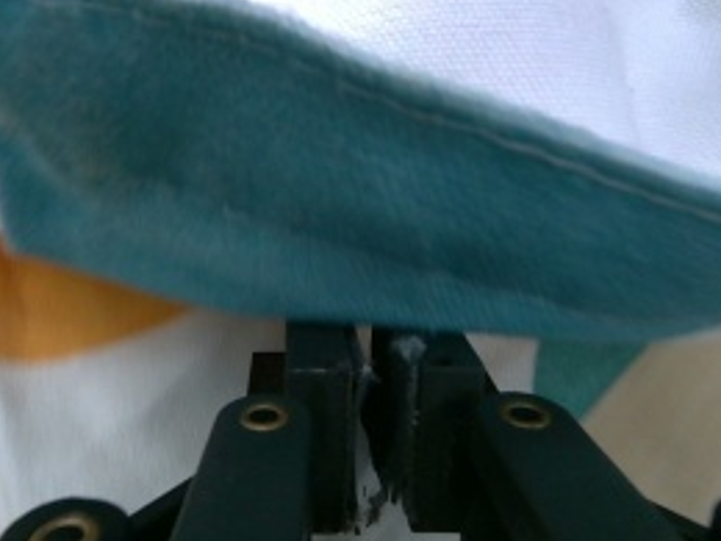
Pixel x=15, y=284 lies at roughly 9.3 centimeters from the camera.
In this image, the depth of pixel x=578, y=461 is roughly 6.2 centimeters.
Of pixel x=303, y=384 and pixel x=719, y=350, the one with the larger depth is pixel x=719, y=350.
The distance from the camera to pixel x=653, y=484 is 11.1 centimeters.
